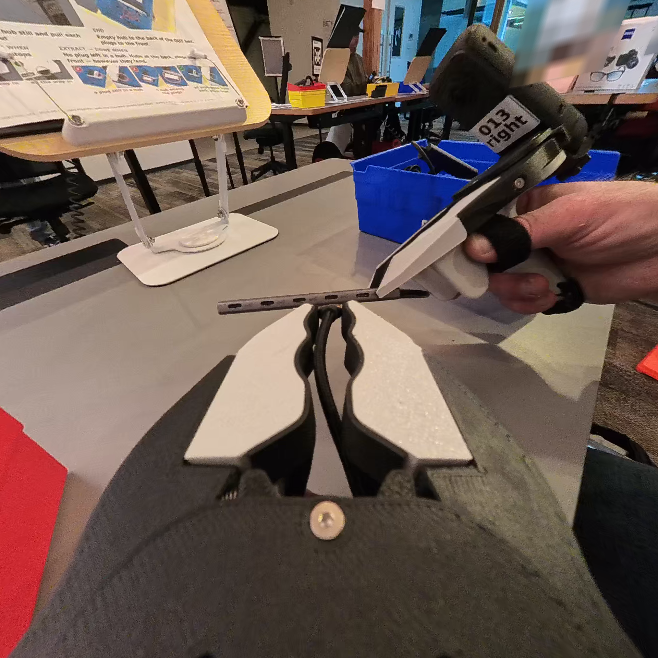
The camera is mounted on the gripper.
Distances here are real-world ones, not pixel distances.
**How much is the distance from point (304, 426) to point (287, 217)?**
21 inches

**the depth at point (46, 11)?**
11 inches

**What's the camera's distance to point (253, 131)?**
111 inches

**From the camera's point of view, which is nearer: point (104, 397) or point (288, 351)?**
Point (288, 351)

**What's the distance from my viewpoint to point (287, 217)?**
21 inches

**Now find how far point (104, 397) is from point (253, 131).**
133 inches

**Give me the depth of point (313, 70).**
121 inches

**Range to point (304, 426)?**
3 inches

